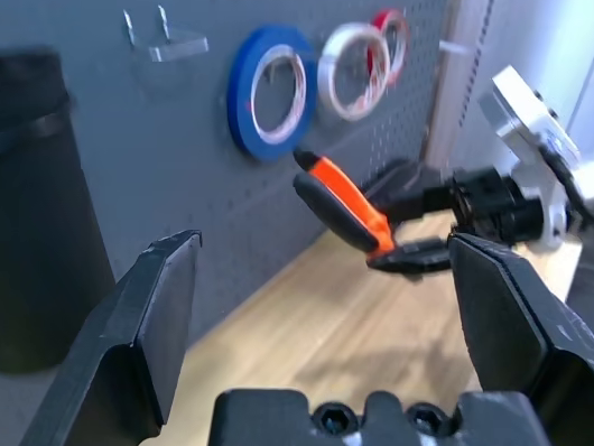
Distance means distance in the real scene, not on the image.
Q: How far is the spot at (311, 84) away from the spot at (129, 253)?
A: 9.1 inches
Q: Of the spot at (175, 297) and the spot at (311, 84), which sits deeper in the scene?
A: the spot at (311, 84)
Q: For this image, determine the depth of the spot at (352, 318).
A: 18.6 inches
Q: Need depth of the spot at (553, 369) from the camera.
A: 3.1 inches
Q: how much deeper in the frame is the spot at (554, 63) than the spot at (263, 200)
A: 19.1 inches
